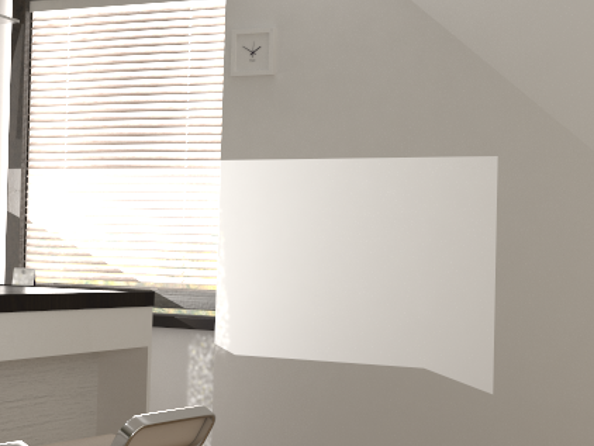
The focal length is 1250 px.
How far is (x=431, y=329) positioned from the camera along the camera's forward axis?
454 centimetres

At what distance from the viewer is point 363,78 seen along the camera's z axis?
468 cm

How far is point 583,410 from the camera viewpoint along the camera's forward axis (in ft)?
14.1

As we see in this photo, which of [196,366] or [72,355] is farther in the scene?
[196,366]

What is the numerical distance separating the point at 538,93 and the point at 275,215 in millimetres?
1079

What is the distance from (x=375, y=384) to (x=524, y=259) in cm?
72

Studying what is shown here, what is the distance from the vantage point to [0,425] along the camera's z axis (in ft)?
12.9

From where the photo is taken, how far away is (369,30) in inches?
184

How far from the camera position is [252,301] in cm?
482

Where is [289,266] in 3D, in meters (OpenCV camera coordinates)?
(-0.03, 0.17, 4.77)

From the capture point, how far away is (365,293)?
4642mm

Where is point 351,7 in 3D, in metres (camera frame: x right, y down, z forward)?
(0.20, -0.80, 4.71)

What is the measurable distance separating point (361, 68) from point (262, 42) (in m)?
0.41

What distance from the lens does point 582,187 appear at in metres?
4.35

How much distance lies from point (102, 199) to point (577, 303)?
217cm

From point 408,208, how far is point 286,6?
3.03 ft

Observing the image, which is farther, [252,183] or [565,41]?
[252,183]

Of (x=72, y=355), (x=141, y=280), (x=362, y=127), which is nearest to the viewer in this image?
(x=72, y=355)

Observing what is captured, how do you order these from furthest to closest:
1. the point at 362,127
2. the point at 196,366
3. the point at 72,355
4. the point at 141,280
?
1. the point at 141,280
2. the point at 196,366
3. the point at 362,127
4. the point at 72,355

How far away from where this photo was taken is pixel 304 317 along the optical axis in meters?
4.73

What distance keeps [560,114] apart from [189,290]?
173 centimetres

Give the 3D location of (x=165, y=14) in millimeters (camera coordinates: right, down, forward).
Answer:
(-1552, -2443, 14750)

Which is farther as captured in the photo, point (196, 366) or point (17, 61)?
point (17, 61)
